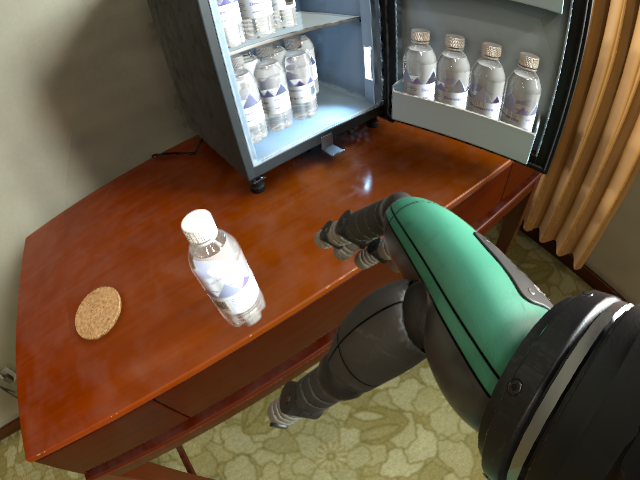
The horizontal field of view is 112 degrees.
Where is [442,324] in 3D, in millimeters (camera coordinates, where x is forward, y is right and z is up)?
(81, 33, -23)

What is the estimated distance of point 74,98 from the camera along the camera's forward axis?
22.26 inches

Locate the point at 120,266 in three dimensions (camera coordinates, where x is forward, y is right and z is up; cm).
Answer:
(49.9, -35.1, -4.7)

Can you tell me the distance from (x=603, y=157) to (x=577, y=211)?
0.861 ft

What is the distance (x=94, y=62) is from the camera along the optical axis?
548mm

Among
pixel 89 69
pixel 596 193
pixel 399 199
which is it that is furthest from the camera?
pixel 596 193

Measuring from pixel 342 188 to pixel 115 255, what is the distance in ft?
1.424

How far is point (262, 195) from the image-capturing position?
574 mm

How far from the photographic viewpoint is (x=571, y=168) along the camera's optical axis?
92.4 centimetres

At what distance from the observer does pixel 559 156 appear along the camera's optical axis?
96.7cm

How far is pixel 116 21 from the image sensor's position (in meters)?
0.521

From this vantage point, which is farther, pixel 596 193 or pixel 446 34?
pixel 596 193

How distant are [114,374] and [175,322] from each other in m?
0.122

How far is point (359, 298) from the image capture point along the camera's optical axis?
51.1cm

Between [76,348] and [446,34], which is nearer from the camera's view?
[76,348]

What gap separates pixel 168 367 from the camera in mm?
370

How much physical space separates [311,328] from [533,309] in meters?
0.426

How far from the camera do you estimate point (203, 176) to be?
0.641 m

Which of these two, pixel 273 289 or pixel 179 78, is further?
pixel 179 78

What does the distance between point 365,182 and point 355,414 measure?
798 millimetres

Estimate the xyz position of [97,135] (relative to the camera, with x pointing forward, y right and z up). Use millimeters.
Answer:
(656, -557, 262)

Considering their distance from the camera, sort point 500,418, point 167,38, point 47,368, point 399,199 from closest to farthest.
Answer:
point 500,418
point 399,199
point 47,368
point 167,38

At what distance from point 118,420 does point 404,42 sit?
0.765 metres
